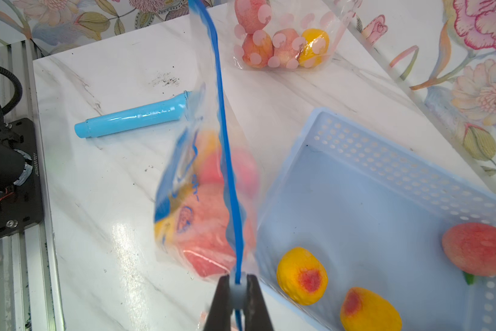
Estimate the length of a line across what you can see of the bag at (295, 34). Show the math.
Real span ≈ 20.8 cm
Edges: (230, 34), (342, 34)
Span in pixels = 342 − 230 = 112 px
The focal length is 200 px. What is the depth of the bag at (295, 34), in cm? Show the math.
Distance from the camera = focal length × real span / span in pixels = 200 × 20.8 / 112 = 37.1 cm
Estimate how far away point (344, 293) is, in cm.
29.3
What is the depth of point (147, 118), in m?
0.37
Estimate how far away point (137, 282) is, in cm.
29.6
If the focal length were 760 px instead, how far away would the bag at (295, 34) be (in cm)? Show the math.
Distance from the camera = focal length × real span / span in pixels = 760 × 20.8 / 112 = 141.1 cm
